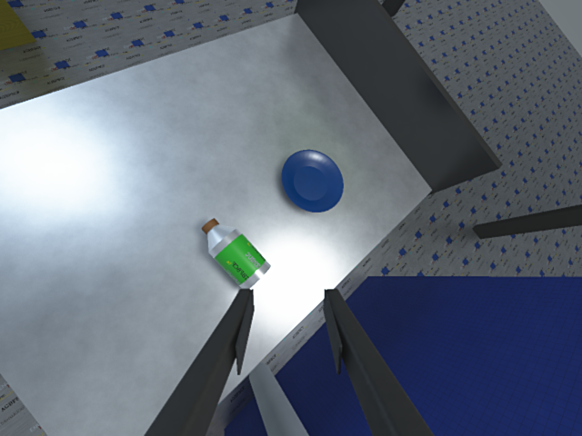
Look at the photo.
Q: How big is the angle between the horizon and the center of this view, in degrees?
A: 68°
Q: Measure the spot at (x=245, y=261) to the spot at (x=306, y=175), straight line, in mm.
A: 251 mm
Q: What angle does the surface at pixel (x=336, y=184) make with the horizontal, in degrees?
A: 30°
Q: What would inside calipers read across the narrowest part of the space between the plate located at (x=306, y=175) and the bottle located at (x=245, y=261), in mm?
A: 126 mm
